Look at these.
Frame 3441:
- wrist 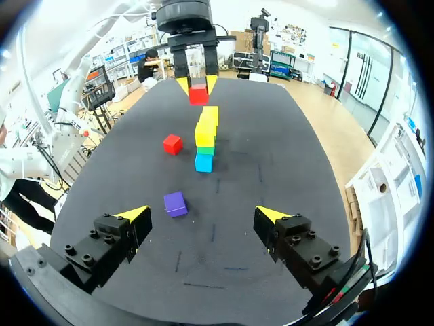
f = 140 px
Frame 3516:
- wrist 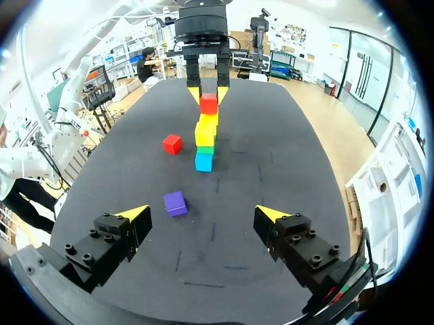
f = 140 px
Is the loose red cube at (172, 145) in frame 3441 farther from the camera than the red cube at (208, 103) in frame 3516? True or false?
True.
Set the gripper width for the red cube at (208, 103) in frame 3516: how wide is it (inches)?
Around 1.2 inches.
